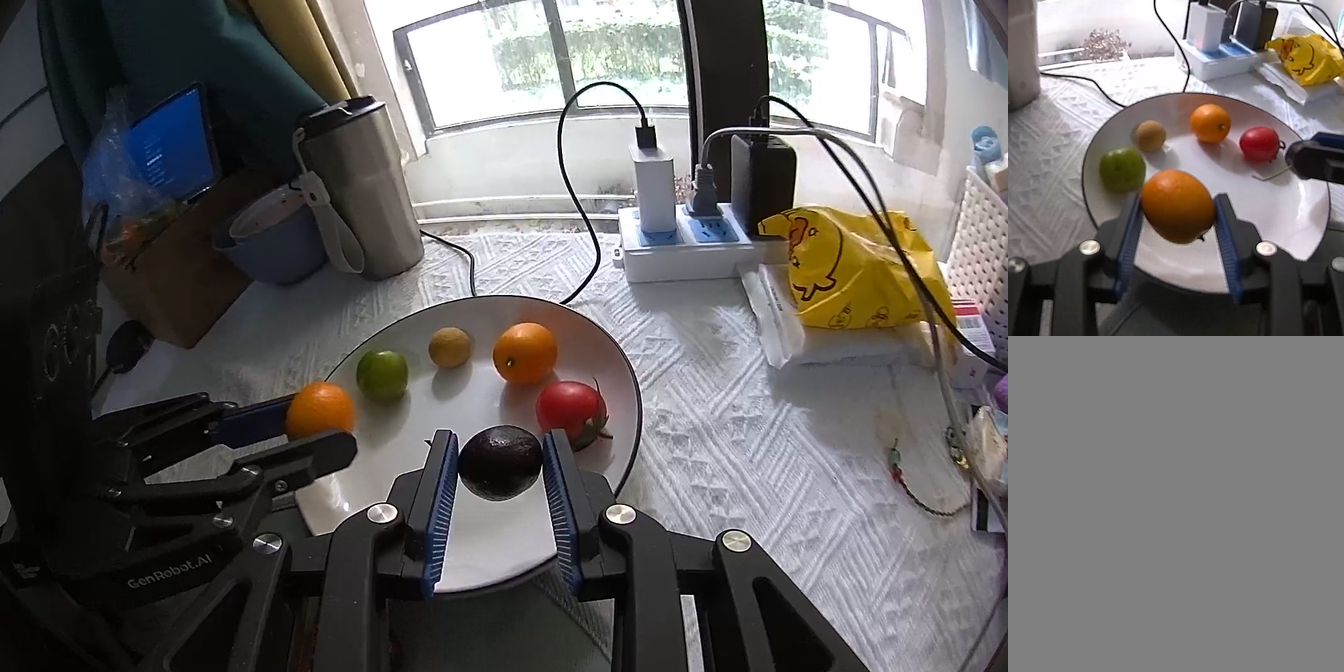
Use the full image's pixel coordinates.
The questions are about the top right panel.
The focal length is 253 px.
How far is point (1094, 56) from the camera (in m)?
1.480
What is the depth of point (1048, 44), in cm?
146.7
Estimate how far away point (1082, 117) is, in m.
0.235
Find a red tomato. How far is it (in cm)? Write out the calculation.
Location: (1259, 144)
Opposite edges: (1260, 126), (1260, 161)
Size in the image = 161 - 126 = 35 px
Real size ≈ 2.9 cm
Distance from the camera = focal length × real size / size in the image = 253 × 2.9 / 35 = 21.0 cm
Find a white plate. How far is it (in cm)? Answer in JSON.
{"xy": [1297, 227], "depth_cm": 15.5}
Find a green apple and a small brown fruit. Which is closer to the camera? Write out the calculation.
Green apple: at (1122, 170), depth ≈ 15.9 cm
Small brown fruit: at (1151, 136), depth ≈ 19.6 cm
Comparison: 15.9 < 19.6
Answer: green apple
